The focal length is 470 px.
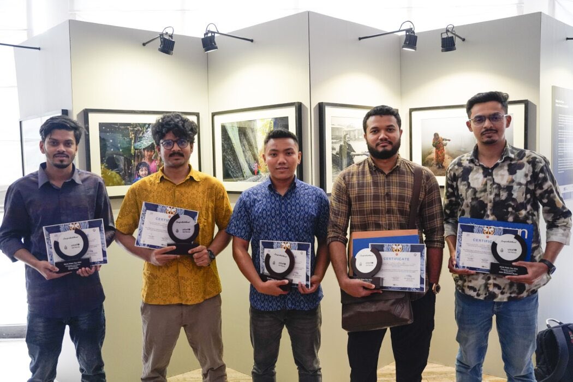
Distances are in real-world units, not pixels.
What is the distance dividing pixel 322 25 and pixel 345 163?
3.48 feet

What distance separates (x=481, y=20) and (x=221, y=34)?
2866mm

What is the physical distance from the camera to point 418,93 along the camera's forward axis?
4.20 m

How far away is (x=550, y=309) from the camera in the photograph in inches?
153

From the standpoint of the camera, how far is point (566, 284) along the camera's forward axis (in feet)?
13.4

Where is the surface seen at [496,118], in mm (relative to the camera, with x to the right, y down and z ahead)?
(1116, -385, 2502)

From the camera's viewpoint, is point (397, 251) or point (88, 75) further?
point (88, 75)

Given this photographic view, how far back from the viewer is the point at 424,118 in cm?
414

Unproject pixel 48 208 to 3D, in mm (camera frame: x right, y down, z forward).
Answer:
(-1351, 98, 2674)

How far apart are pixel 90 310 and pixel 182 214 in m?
0.83

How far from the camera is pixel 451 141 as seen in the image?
4020mm

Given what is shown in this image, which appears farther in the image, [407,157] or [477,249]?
[407,157]

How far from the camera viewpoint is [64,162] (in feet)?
8.75

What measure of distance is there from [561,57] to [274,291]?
317 centimetres

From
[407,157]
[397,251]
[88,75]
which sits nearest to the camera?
[397,251]

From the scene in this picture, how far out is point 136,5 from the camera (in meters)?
4.85

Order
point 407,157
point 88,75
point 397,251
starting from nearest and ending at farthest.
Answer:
point 397,251 < point 88,75 < point 407,157

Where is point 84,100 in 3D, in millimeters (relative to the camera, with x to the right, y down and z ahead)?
(-1501, -676, 3502)

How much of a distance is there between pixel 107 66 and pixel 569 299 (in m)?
4.33

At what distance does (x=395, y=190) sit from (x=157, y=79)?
7.58 ft

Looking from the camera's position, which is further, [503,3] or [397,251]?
[503,3]

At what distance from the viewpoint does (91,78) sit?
352cm

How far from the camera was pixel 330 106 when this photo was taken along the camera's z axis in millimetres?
3598
